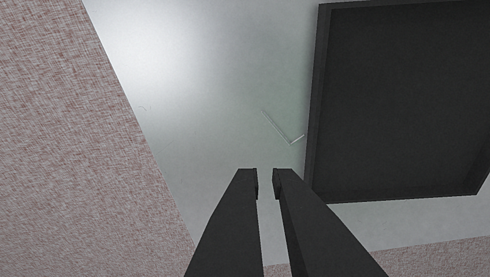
Is the tray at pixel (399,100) less than 10 inches from the gripper's fingertips? Yes or no? yes
Say whether the hex key is left of the gripper. Yes or no? no
Would you say the spot at pixel (386,50) is less than 10 inches from the gripper's fingertips? Yes or no? yes
The spot at pixel (284,95), relative to the gripper: left side or right side? right
Lateral offset direction of the spot at pixel (148,8) relative to the TCP: left or right? left
From the fingertips, how far forward (along the gripper axis) is the hex key? 5.3 inches
